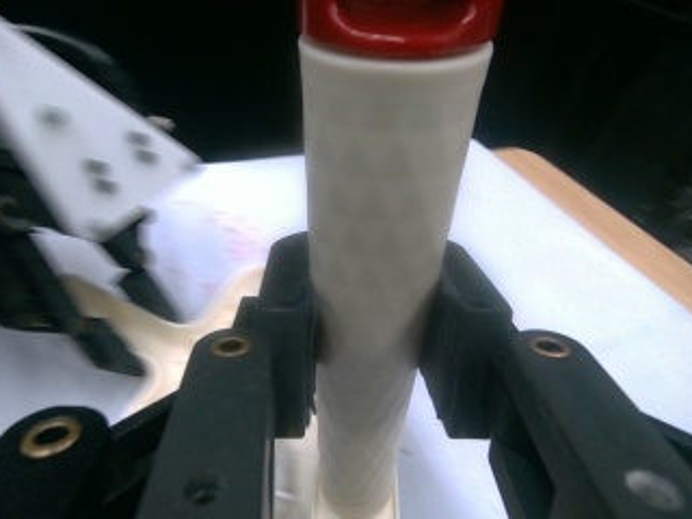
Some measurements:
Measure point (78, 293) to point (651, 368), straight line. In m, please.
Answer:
0.357 m
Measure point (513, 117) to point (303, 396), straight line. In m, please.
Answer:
1.401 m
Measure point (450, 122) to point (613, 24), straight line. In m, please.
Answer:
1.319 m
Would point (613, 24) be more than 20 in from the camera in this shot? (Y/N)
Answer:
Y
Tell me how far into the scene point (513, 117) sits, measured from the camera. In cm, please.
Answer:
133.1 cm
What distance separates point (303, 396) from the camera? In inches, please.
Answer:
3.2 in
